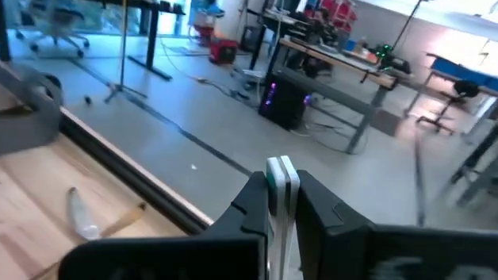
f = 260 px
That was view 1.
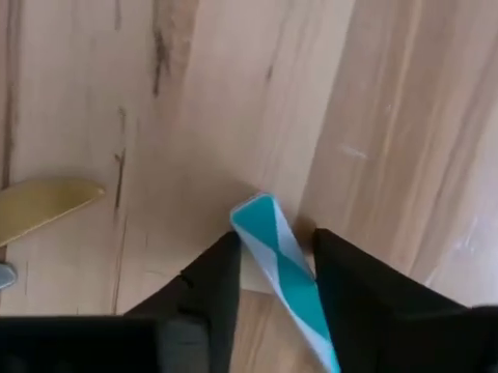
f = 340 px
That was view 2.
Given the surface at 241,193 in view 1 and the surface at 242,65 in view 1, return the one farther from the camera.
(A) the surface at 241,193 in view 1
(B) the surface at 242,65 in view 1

B

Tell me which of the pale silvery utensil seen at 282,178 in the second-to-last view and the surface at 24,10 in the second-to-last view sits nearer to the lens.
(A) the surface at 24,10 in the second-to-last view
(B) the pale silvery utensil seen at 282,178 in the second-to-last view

B

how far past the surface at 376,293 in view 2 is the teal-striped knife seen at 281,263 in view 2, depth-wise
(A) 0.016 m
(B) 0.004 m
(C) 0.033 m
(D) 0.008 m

C

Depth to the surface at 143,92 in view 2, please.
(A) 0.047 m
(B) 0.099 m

B

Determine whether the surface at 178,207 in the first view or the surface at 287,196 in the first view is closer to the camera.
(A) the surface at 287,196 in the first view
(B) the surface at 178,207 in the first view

A

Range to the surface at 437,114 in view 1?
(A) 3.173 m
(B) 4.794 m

B

